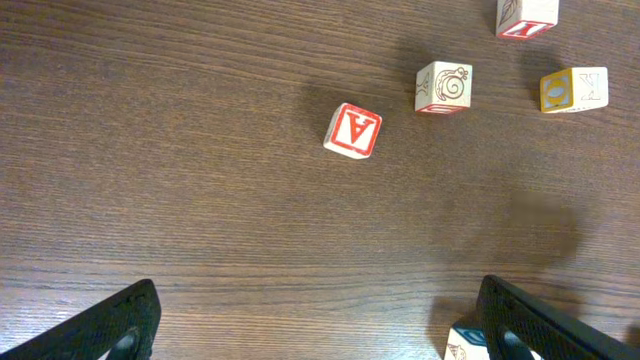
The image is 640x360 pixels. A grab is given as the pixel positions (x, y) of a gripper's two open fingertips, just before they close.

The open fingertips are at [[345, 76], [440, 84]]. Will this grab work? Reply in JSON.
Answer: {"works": false, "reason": "finger_hits_object"}

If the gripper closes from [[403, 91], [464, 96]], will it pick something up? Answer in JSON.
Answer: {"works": true}

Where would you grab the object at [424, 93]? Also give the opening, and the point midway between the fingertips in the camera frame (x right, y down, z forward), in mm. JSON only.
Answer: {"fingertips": [[441, 132], [445, 56]], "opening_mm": 61, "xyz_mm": [98, -68, 257]}

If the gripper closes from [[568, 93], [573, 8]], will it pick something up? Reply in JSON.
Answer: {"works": false, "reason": "finger_hits_object"}

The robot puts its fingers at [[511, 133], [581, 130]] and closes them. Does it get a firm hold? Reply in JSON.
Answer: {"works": false, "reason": "slips"}

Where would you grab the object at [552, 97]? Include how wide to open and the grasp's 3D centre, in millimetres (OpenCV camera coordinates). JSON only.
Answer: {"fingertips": [[546, 67], [554, 124]], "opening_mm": 48, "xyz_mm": [194, -71, 270]}

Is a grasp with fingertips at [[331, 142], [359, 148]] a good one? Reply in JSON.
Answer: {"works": false, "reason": "too_narrow"}

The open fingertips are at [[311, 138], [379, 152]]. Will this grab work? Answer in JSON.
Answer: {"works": true}

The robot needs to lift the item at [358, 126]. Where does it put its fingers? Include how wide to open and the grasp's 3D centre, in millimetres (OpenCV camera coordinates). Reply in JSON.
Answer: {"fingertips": [[314, 120], [379, 147]], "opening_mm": 54, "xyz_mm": [21, -35, 247]}

